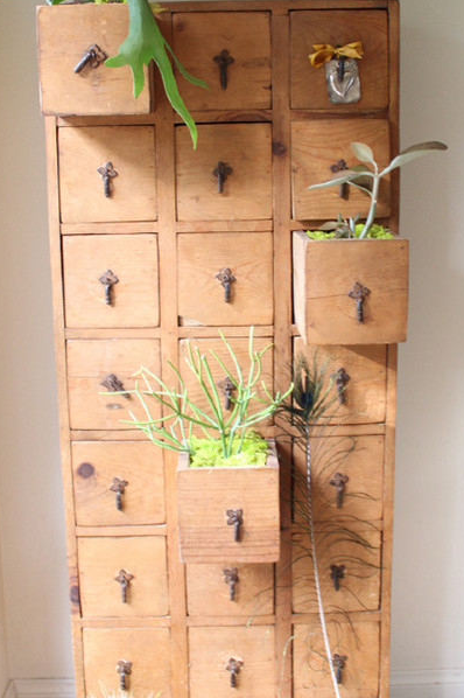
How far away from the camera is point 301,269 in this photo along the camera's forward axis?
5.81 ft

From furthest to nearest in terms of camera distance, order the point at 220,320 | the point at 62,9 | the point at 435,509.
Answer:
the point at 435,509 > the point at 220,320 > the point at 62,9

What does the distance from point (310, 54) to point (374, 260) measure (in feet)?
1.52

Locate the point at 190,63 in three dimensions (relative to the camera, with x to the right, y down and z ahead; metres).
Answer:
(-0.09, -0.60, 1.77)

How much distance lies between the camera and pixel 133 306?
6.14ft

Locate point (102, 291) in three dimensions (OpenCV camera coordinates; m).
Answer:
(-0.29, -0.13, 1.86)

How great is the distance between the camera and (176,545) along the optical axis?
202 centimetres

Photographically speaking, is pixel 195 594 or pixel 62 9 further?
pixel 195 594

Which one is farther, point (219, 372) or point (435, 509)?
point (435, 509)

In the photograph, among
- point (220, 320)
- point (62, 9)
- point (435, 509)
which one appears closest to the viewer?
point (62, 9)

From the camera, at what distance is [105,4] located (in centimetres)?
161

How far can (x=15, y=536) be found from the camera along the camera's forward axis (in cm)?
234

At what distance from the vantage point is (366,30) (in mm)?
1773

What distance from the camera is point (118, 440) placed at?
1.95 metres

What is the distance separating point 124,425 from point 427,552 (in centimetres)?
97

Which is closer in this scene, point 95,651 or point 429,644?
point 95,651

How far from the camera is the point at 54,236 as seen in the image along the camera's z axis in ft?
6.02

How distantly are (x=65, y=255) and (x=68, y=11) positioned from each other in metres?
0.51

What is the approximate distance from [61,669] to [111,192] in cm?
138

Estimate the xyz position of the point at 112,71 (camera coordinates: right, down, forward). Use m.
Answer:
(-0.23, -0.54, 1.63)

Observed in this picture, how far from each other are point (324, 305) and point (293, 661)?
2.89ft

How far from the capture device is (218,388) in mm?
1922

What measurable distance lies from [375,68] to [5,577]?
163 cm
